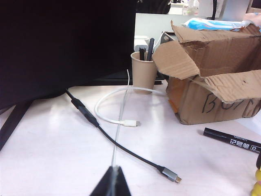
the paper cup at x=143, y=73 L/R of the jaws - right
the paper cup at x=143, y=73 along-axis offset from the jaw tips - 354 millimeters
